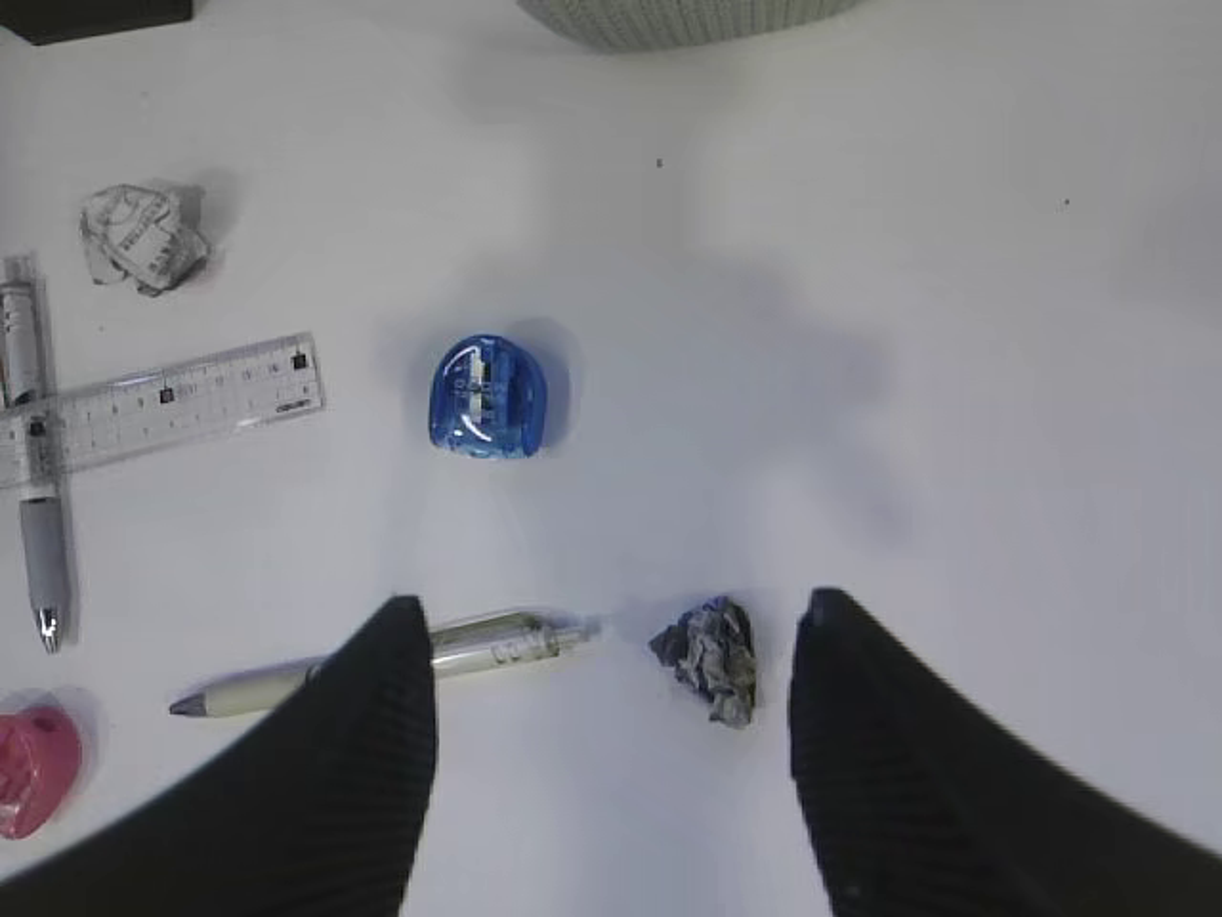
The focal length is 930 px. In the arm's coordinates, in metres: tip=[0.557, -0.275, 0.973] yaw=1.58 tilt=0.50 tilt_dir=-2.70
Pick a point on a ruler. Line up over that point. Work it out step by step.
Ruler: pixel (239, 390)
Where the gripper would land: (722, 513)
Error right in the image ≈ -0.174 m
Error up in the image ≈ 0.042 m
Image right, in the arm's axes = (cos(yaw), sin(yaw)) = (cos(1.58), sin(1.58)) = (-0.009, 1.000)
Image up, in the arm's axes = (-sin(yaw), cos(yaw)) = (-1.000, -0.009)
Move = error right × image right + error up × image up = -0.174 × (-0.009, 1.000) + 0.042 × (-1.000, -0.009) = (-0.040, -0.174) m
Goal = tip + move = (0.557, -0.275) + (-0.040, -0.174) = (0.517, -0.449) m
Length of the move = √((-0.040)² + (-0.174)²) = 0.179 m
Lined up to begin with (within 0.02 m)? 0.179 ≥ 0.02, so no
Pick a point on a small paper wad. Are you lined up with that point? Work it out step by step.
Small paper wad: pixel (138, 237)
Where the gripper would land: (722, 513)
Error right in the image ≈ -0.201 m
Error up in the image ≈ 0.095 m
Image right, in the arm's axes = (cos(yaw), sin(yaw)) = (cos(1.58), sin(1.58)) = (-0.009, 1.000)
Image up, in the arm's axes = (-sin(yaw), cos(yaw)) = (-1.000, -0.009)
Move = error right × image right + error up × image up = -0.201 × (-0.009, 1.000) + 0.095 × (-1.000, -0.009) = (-0.093, -0.202) m
Goal = tip + move = (0.557, -0.275) + (-0.093, -0.202) = (0.464, -0.477) m
Length of the move = √((-0.093)² + (-0.202)²) = 0.222 m
Lined up (within 0.02 m)? 0.222 ≥ 0.02, so no
